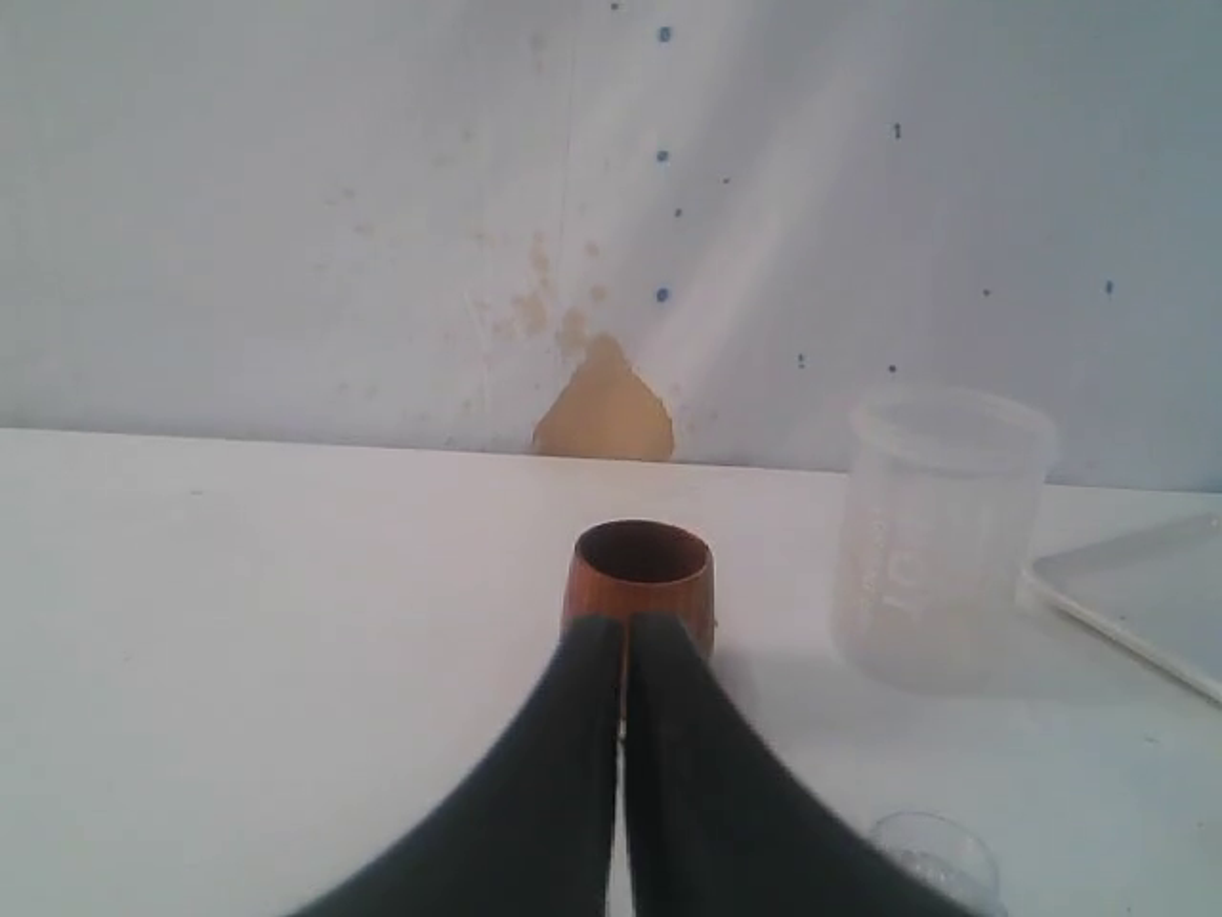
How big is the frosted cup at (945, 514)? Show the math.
True size ≈ 16.3 cm
Edges: (928, 688), (958, 387)
Apparent size = √((958 − 928)² + (688 − 387)²) = 302 px
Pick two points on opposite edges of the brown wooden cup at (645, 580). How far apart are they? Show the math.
True size ≈ 6.7 cm
Edges: (572, 565), (712, 595)
Apparent size = √((712 − 572)² + (595 − 565)²) = 143 px
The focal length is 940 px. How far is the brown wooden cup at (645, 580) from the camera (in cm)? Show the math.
Depth = focal length × true size / apparent size = 940 × 6.7 / 143 = 44.0 cm
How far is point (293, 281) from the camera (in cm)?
71.3
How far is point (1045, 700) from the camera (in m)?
0.489
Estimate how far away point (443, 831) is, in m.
0.070
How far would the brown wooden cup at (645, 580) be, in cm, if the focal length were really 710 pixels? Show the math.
Depth = focal length × true size / apparent size = 710 × 6.7 / 143 = 33.3 cm
